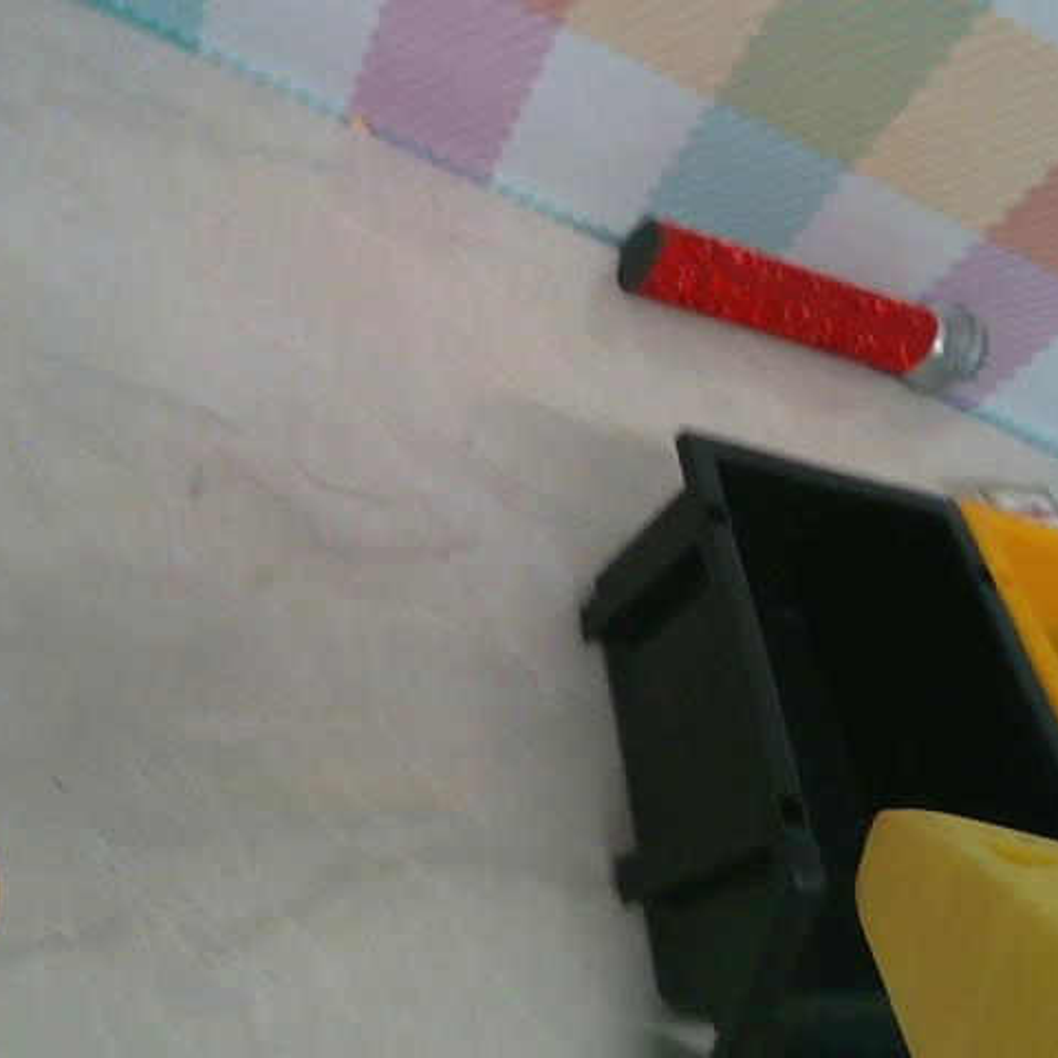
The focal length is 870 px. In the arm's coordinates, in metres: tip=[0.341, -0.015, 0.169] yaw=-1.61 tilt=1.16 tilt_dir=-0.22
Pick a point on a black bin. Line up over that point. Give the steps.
Black bin: at (719, 730)
Spot straight below the gripper: (182, 1048)
Offset right in the picture ≈ 0.127 m
Offset up in the picture ≈ 0.077 m
Picture right, in the arm's axes = (cos(yaw), sin(yaw)) = (cos(-1.61), sin(-1.61)) = (-0.039, -0.999)
Picture up, in the arm's axes = (-sin(yaw), cos(yaw)) = (0.999, -0.039)
Move = offset right · picture right + offset up · picture up = 0.127 · (-0.039, -0.999) + 0.077 · (0.999, -0.039) = (0.072, -0.130) m
Target = tip + move = (0.341, -0.015) + (0.072, -0.130) = (0.413, -0.145) m
Distance to move = √(0.072² + (-0.130)²) = 0.149 m
Lined up before moving (within 0.02 m)? 0.149 ≥ 0.02, so no
